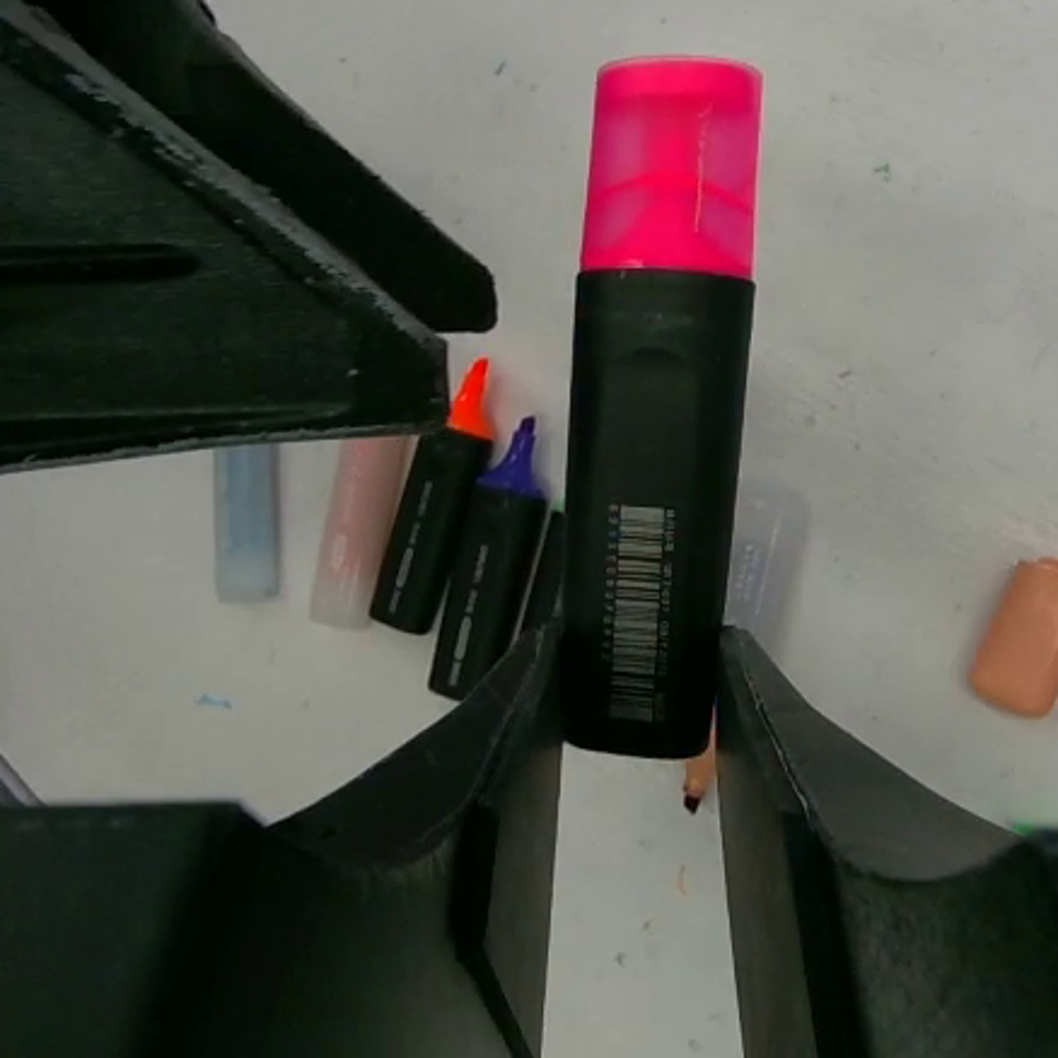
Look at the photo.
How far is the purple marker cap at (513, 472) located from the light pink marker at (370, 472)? Approx. 5.8 cm
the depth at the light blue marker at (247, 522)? Approx. 36.1 cm
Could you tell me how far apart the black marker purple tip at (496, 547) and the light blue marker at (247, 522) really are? Approx. 11.0 cm
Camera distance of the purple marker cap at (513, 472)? Approx. 32.4 cm
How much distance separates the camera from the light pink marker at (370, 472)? Approx. 34.3 cm
